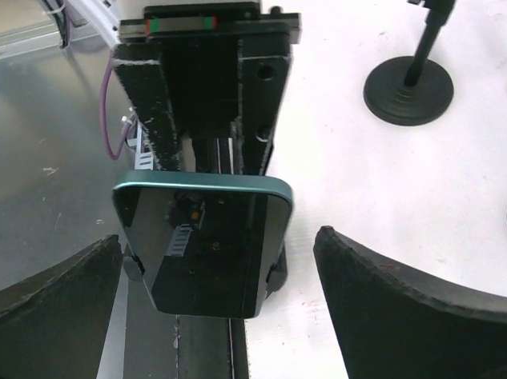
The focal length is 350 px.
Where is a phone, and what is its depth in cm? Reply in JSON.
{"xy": [204, 220], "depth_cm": 14.6}
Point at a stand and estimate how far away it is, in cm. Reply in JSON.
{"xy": [410, 85], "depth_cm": 46.5}
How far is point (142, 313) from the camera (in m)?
0.43
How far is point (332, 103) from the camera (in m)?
0.50
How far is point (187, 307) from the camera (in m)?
0.22
